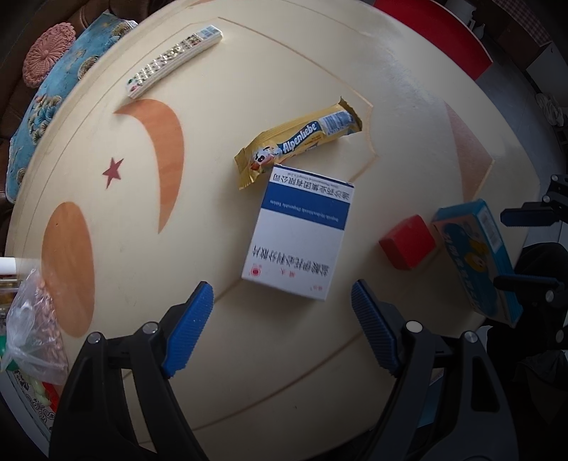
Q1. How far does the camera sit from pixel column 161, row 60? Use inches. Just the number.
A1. 7.0

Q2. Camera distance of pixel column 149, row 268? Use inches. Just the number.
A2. 6.9

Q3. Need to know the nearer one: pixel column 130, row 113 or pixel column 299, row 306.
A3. pixel column 299, row 306

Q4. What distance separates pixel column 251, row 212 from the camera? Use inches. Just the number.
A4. 6.8

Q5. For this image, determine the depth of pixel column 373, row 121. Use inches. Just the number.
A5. 6.9

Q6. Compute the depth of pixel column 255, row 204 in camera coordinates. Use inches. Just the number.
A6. 6.8

